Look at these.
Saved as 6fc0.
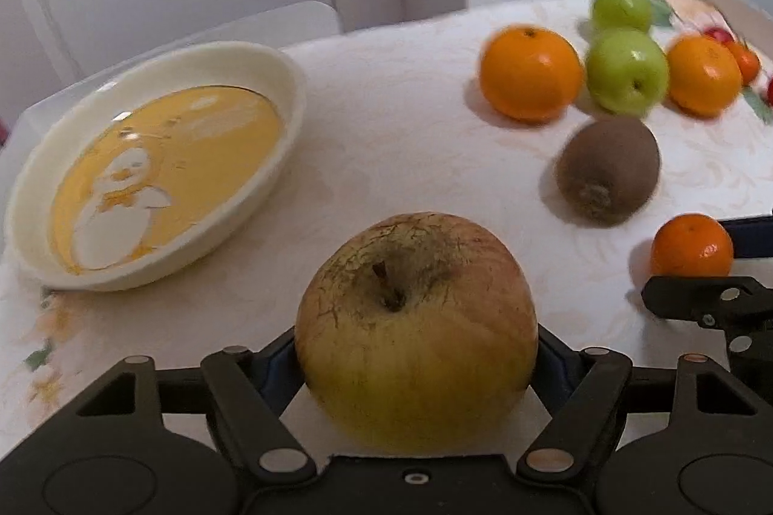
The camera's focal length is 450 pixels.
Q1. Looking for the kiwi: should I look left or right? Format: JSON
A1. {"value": "right"}

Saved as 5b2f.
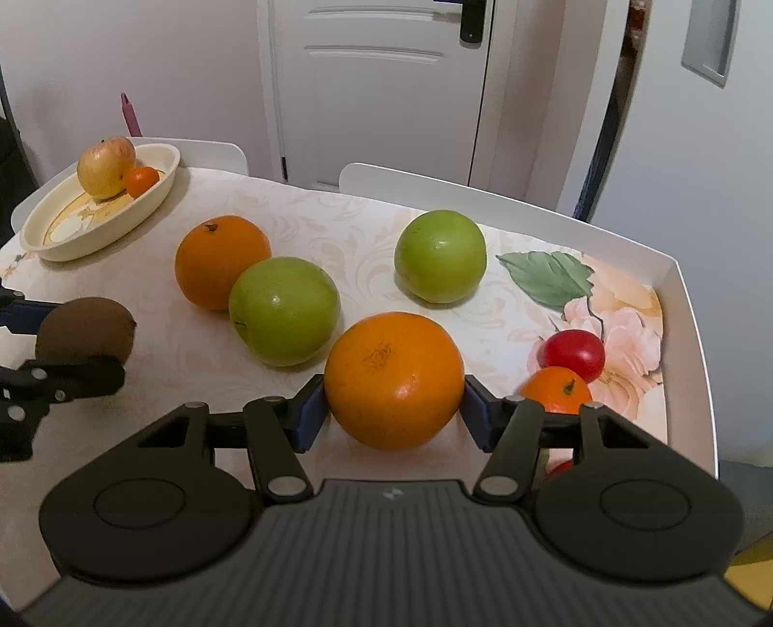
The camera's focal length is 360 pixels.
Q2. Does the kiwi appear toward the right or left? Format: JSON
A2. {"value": "left"}

